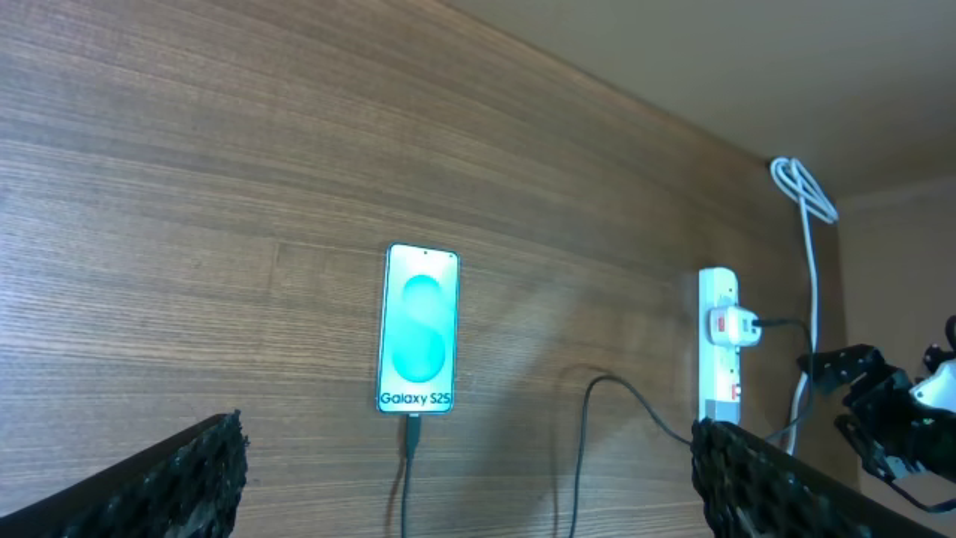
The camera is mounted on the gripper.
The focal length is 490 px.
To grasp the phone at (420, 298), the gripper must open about 7 centimeters.
